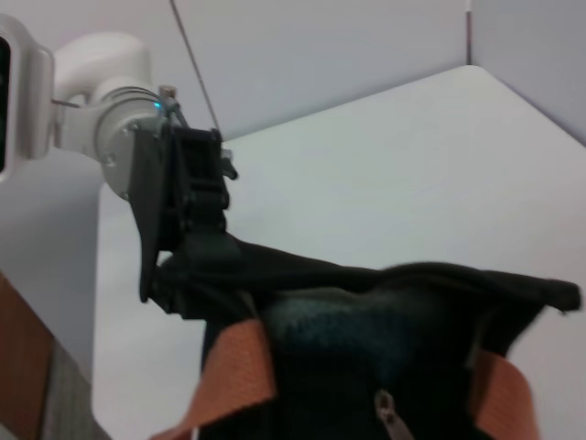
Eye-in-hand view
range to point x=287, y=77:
786 millimeters
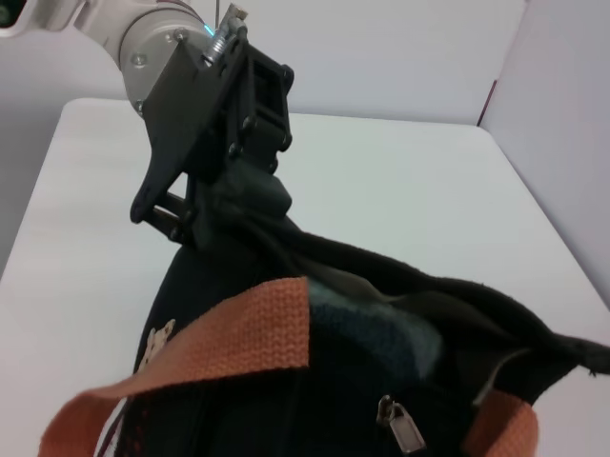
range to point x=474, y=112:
858 millimeters
